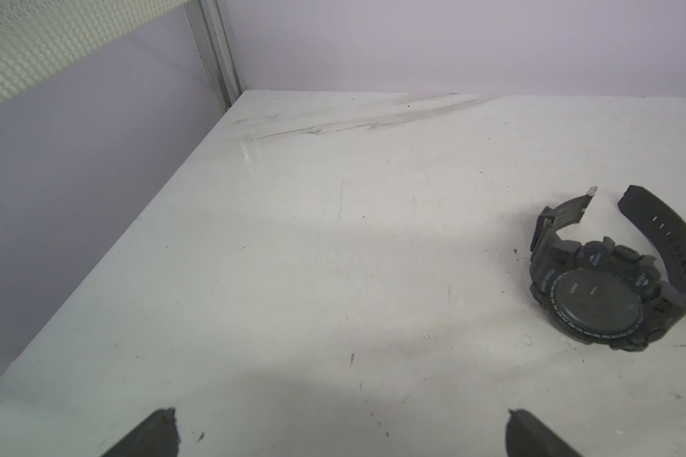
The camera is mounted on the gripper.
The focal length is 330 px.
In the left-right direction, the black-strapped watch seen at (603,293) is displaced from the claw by 12 centimetres right.
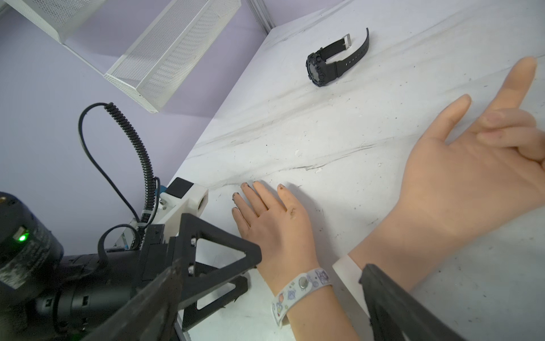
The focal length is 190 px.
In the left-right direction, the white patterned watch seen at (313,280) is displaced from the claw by 4 centimetres right.
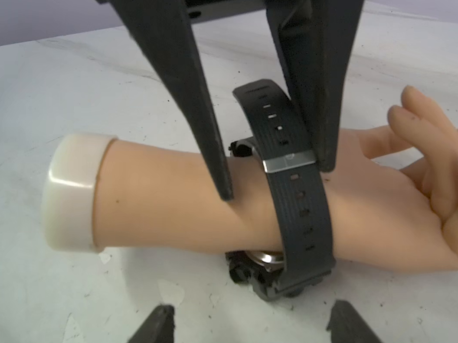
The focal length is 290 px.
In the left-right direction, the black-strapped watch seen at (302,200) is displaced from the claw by 2 centimetres right.
